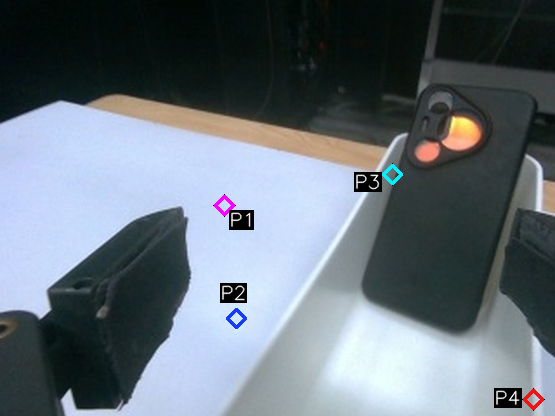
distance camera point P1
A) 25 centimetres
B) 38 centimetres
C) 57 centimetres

B

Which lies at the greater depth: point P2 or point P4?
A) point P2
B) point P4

A

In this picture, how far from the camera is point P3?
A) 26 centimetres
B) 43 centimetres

A

